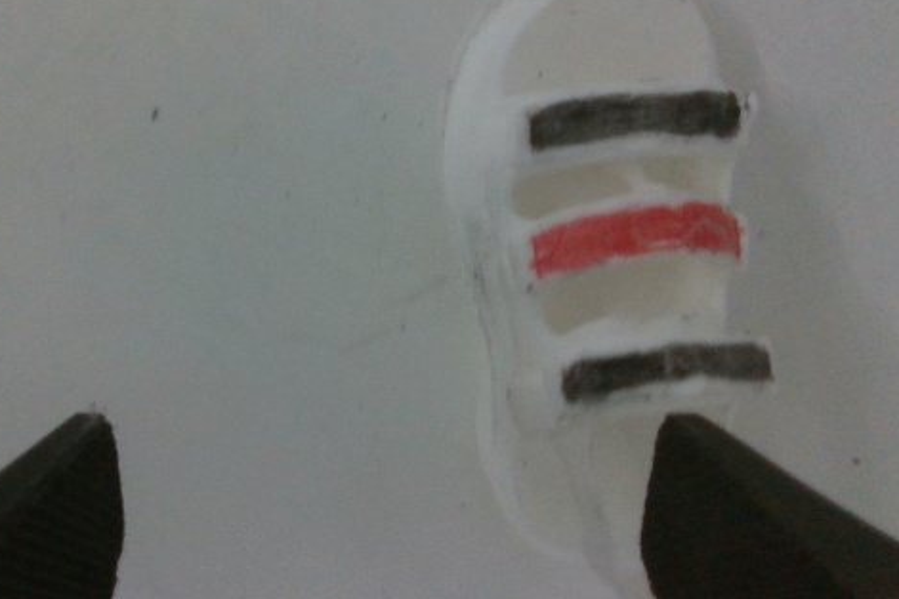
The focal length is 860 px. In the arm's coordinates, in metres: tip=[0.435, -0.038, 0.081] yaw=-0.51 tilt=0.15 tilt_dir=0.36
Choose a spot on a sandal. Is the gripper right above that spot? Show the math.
Sandal: pixel (606, 351)
Spot straight below the gripper: (333, 306)
Error right in the picture: about 0.051 m
Error up in the picture: about 0.000 m
Picture right, in the arm's axes = (cos(yaw), sin(yaw)) = (cos(-0.51), sin(-0.51)) = (0.873, -0.488)
Picture up, in the arm's axes = (-sin(yaw), cos(yaw)) = (0.488, 0.873)
Move = error right * picture right + error up * picture up = 0.051 * (0.873, -0.488) + 0.000 * (0.488, 0.873) = (0.045, -0.025) m
Target = tip + move = (0.435, -0.038) + (0.045, -0.025) = (0.480, -0.063) m
Distance to move = sqrt(0.045^2 + (-0.025)^2) = 0.051 m
Lined up (within 0.02 m)? 0.051 >= 0.02, so no
